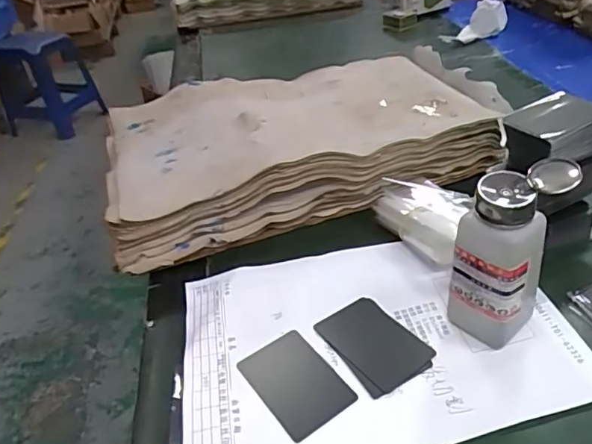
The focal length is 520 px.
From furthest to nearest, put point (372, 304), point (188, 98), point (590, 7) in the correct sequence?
point (590, 7)
point (188, 98)
point (372, 304)

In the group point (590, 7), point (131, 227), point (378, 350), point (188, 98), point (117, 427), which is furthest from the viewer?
point (117, 427)

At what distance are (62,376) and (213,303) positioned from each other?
1.20 metres

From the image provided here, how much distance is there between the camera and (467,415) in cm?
34.7

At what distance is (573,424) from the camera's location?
1.071ft

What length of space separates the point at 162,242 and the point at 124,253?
0.115 feet

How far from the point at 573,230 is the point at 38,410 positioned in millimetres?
1369

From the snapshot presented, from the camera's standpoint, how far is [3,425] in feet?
4.50

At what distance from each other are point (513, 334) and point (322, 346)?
0.492ft

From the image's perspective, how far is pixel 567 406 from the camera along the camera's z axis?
33.7 cm

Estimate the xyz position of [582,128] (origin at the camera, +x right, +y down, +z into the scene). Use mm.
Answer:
(247, -80, 419)

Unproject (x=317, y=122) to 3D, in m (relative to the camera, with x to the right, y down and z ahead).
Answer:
(0.026, -0.117, 0.611)

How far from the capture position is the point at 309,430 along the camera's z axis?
35.9 cm

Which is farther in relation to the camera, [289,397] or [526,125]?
[526,125]

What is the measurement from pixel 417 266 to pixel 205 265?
20.5cm

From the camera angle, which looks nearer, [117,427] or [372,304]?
[372,304]

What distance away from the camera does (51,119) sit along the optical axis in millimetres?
2704

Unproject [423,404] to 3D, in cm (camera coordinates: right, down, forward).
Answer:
(9.0, 12.8, 36.0)

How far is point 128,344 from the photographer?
5.153 ft

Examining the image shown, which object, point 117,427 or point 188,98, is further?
point 117,427

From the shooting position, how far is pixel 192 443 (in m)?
0.36

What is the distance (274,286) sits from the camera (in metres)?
0.48

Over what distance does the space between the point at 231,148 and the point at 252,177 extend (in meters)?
0.06
